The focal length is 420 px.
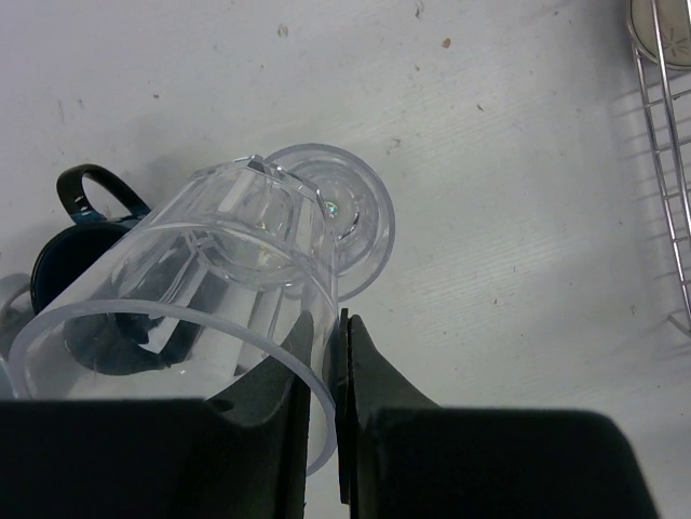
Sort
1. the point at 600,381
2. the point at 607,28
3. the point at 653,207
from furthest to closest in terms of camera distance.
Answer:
the point at 600,381 > the point at 653,207 > the point at 607,28

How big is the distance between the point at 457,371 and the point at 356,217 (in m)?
0.142

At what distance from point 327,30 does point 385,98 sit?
57 mm

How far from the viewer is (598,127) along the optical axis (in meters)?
0.278

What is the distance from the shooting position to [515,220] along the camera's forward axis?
29.5cm

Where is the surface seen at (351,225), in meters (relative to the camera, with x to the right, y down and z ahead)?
(-0.001, -0.026, 0.293)

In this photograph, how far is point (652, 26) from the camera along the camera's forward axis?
9.05 inches

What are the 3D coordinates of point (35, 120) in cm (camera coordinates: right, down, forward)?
(-22.2, -10.0, 29.1)

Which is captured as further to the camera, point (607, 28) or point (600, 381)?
point (600, 381)

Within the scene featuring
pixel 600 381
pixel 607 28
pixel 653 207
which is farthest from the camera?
pixel 600 381

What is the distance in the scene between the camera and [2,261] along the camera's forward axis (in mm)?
317

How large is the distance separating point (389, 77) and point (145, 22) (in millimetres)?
165

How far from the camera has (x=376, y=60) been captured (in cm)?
27.4

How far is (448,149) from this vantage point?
0.286 meters

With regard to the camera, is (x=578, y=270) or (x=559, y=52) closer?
(x=559, y=52)

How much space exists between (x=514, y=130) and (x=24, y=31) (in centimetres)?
33.4

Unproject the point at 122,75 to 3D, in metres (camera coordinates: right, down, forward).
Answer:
(-0.156, -0.127, 0.282)

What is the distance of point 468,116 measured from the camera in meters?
0.280

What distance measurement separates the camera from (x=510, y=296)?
1.011ft

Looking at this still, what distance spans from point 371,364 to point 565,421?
0.062 m

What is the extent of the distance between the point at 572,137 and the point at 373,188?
138 mm

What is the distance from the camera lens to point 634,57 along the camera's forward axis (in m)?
0.267
